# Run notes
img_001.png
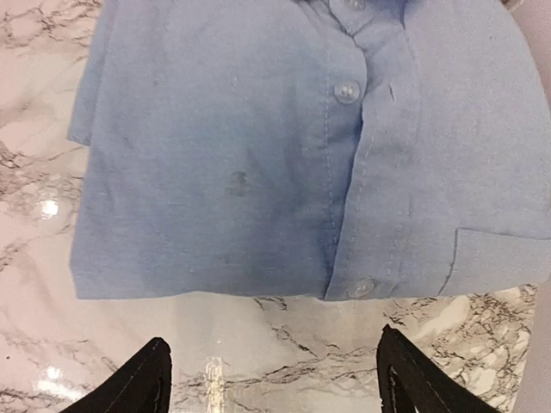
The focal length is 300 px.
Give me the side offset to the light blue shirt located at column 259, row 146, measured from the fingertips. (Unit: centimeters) left: 0.5
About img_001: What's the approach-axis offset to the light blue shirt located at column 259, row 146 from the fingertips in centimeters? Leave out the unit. 5.9
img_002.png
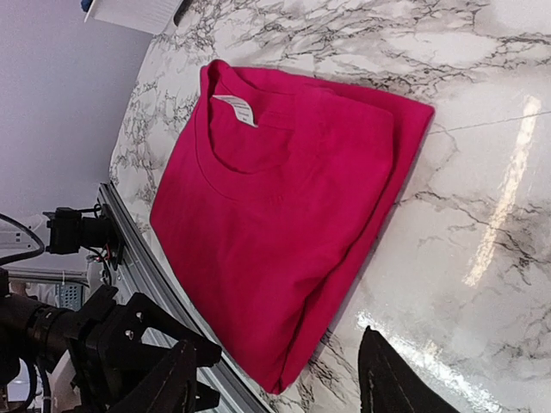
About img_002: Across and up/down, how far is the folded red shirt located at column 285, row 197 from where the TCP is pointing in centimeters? right: 1.1, up: 0.5
